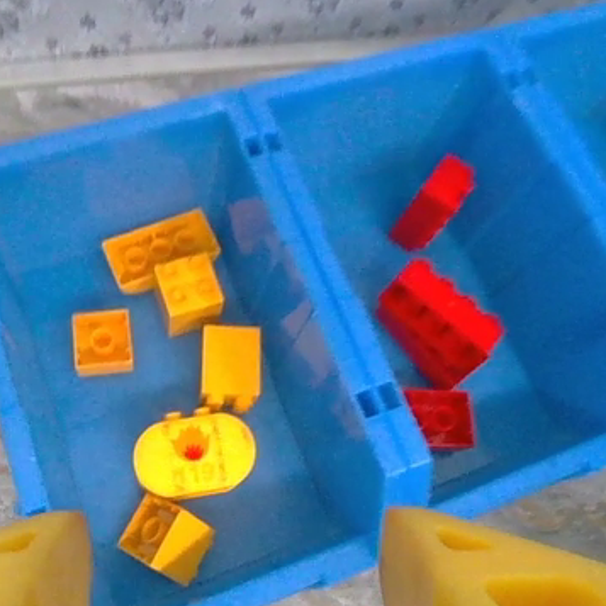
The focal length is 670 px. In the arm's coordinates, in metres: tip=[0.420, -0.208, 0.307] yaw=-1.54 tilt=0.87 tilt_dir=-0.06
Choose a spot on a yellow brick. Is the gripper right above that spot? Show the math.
Yellow brick: at (233, 347)
Going straight down, the gripper lands at: (175, 582)
Error right in the image ≈ 0.028 m
Error up in the image ≈ 0.120 m
Image right, in the arm's axes = (cos(yaw), sin(yaw)) = (cos(-1.54), sin(-1.54)) = (0.031, -1.000)
Image up, in the arm's axes = (-sin(yaw), cos(yaw)) = (1.000, 0.031)
Move = error right × image right + error up × image up = 0.028 × (0.031, -1.000) + 0.120 × (1.000, 0.031) = (0.121, -0.024) m
Goal = tip + move = (0.420, -0.208) + (0.121, -0.024) = (0.541, -0.232) m
Distance to move = √(0.121² + (-0.024)²) = 0.123 m
Lined up (within 0.02 m)? 0.123 ≥ 0.02, so no
